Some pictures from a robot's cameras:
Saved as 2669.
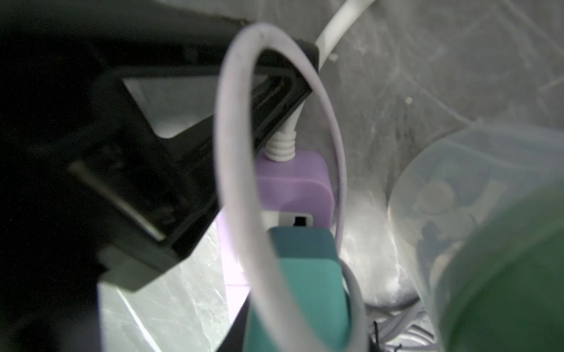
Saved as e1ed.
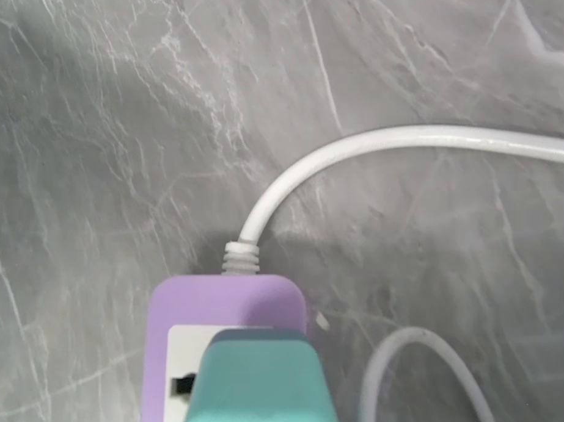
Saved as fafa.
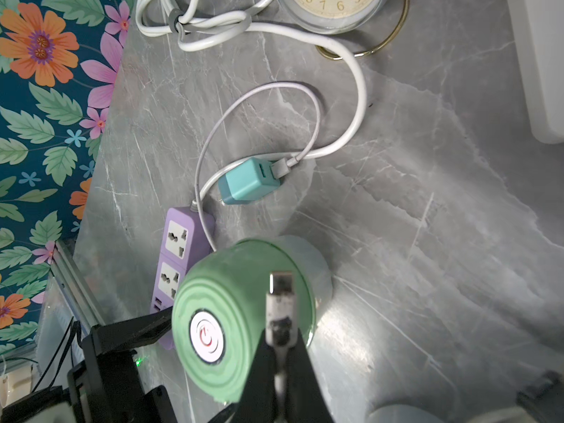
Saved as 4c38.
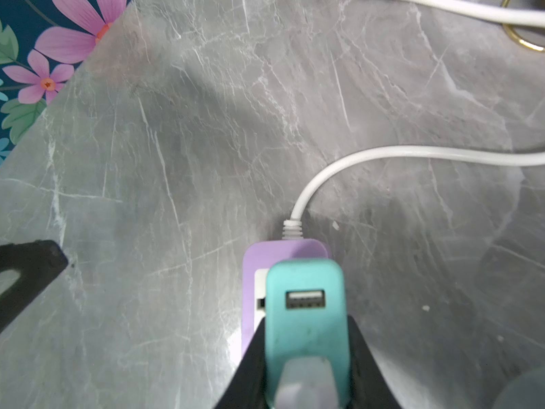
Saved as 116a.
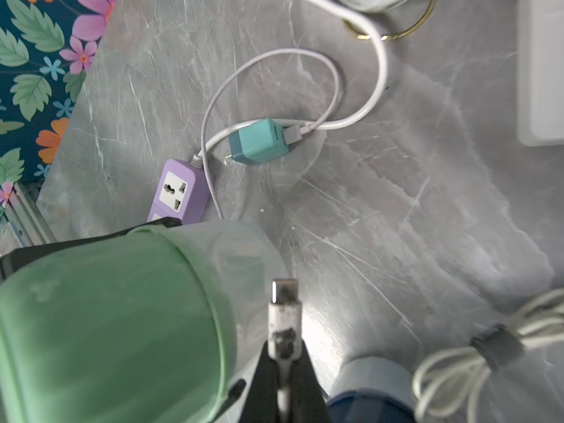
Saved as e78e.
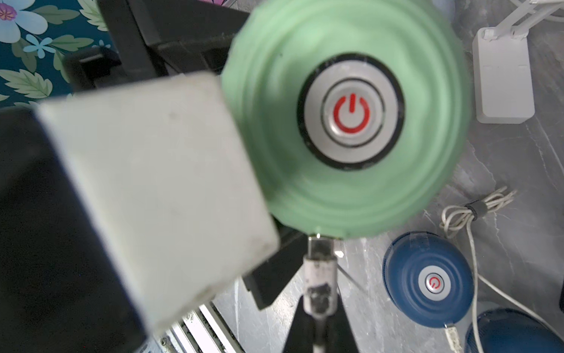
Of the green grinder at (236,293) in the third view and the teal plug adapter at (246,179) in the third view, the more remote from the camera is the teal plug adapter.
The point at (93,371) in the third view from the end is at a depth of 6.8 inches.
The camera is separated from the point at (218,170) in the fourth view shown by 6.8 inches.
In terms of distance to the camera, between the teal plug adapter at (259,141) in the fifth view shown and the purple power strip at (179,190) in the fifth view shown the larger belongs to the purple power strip.
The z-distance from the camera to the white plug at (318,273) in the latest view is 2.8 inches.
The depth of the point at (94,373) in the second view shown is 4.9 inches.
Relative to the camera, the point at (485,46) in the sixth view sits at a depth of 13.4 inches.
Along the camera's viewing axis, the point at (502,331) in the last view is 8.8 inches out.
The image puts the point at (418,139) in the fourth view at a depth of 5.3 inches.
